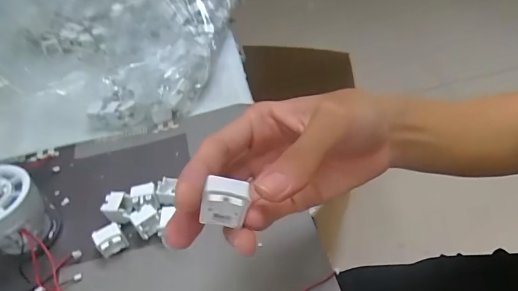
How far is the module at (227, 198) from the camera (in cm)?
17.0
